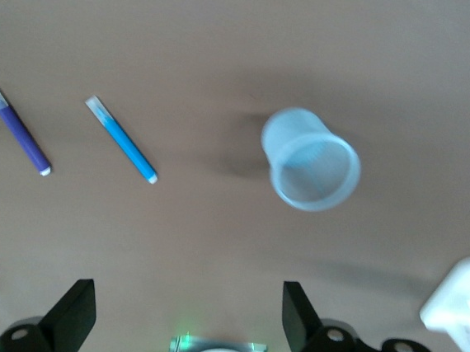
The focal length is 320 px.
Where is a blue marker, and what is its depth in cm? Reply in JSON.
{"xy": [93, 103], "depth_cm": 39.4}
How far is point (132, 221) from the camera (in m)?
0.485
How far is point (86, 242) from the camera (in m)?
0.504
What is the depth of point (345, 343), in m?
0.101
